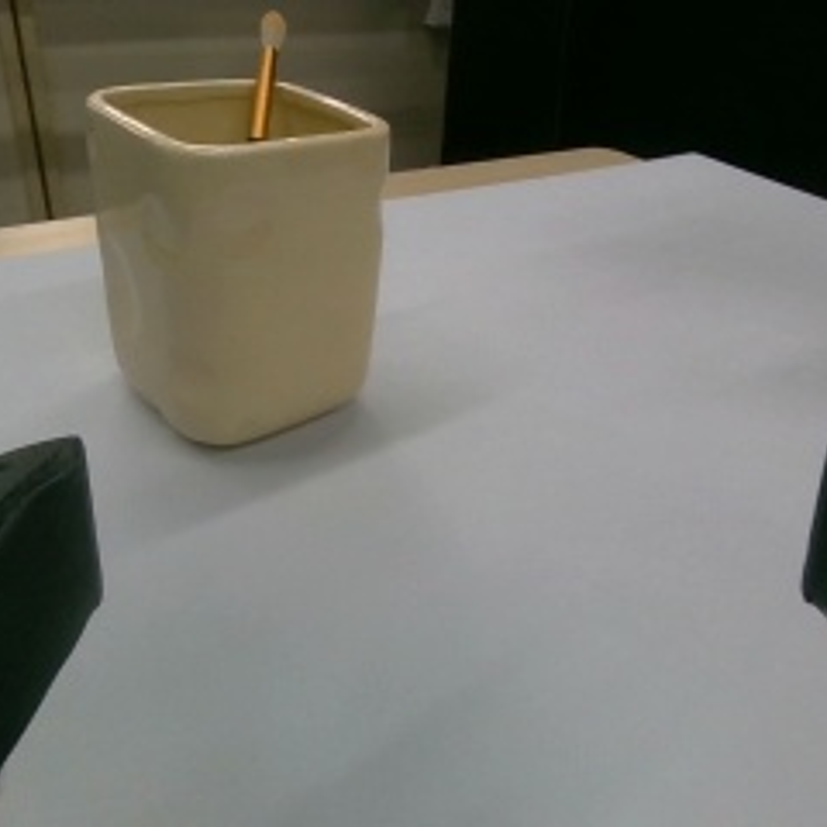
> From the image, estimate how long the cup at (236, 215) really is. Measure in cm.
about 13.7 centimetres
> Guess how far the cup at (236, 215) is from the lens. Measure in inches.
about 8.7 inches
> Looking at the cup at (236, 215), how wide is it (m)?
about 0.098 metres
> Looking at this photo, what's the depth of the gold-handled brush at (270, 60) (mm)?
about 281 millimetres
